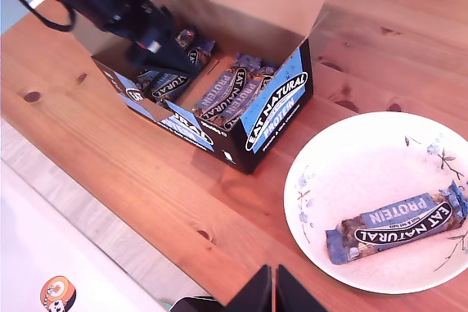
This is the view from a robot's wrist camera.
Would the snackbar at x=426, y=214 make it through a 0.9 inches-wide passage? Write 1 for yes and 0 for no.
0
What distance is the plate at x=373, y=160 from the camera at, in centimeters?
The plate at x=373, y=160 sits about 40.4 centimeters away.
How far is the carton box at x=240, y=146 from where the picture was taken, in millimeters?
386 millimeters from the camera.
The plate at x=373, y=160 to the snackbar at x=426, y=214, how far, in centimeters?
Roughly 8.8 centimeters.
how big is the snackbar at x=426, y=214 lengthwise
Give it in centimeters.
I'd say 13.3 centimeters.
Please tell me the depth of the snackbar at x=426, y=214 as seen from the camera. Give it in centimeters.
Somewhere near 34.5 centimeters.
